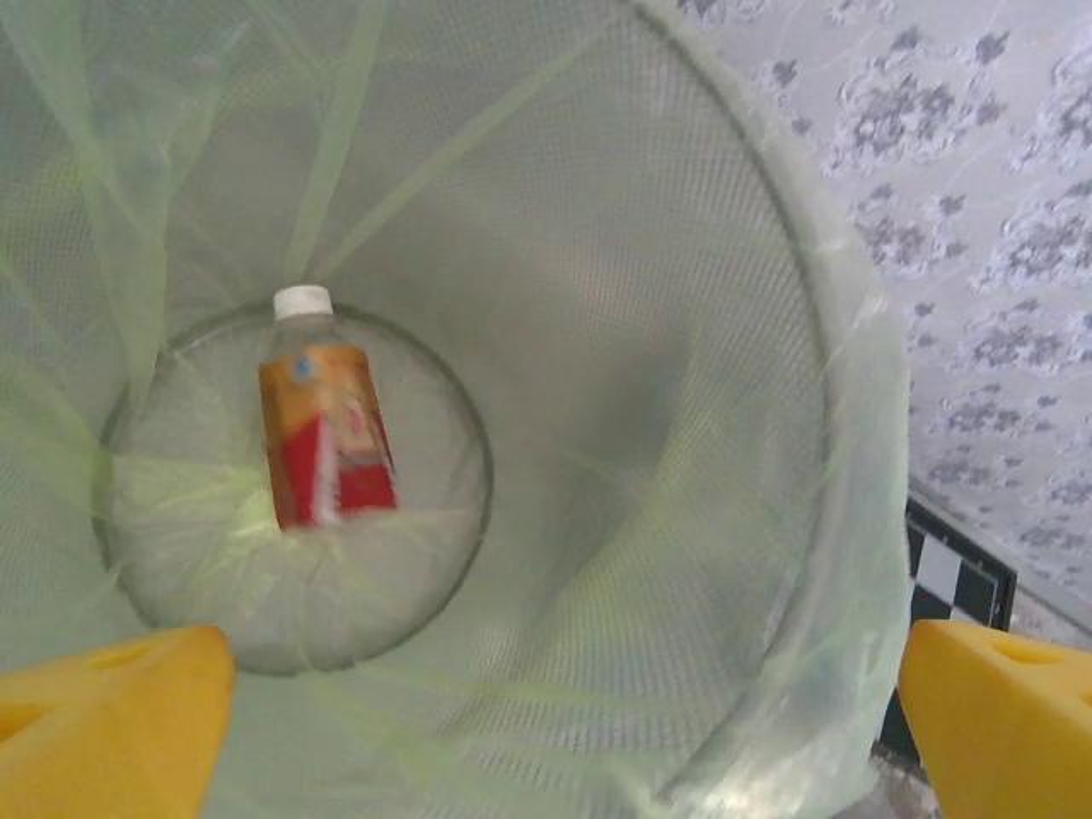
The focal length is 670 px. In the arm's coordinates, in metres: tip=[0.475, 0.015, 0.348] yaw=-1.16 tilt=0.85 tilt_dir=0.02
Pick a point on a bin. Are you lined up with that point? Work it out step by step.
Bin: pixel (802, 512)
Spot straight below the gripper: (335, 642)
Error right in the picture ≈ 0.088 m
Error up in the picture ≈ 0.035 m
Picture right, in the arm's axes = (cos(yaw), sin(yaw)) = (cos(-1.16), sin(-1.16)) = (0.399, -0.917)
Picture up, in the arm's axes = (-sin(yaw), cos(yaw)) = (0.917, 0.399)
Move = error right × picture right + error up × picture up = 0.088 × (0.399, -0.917) + 0.035 × (0.917, 0.399) = (0.067, -0.067) m
Target = tip + move = (0.475, 0.015) + (0.067, -0.067) = (0.542, -0.052) m
Distance to move = √(0.067² + (-0.067)²) = 0.095 m
Lined up (within 0.02 m)? 0.095 ≥ 0.02, so no
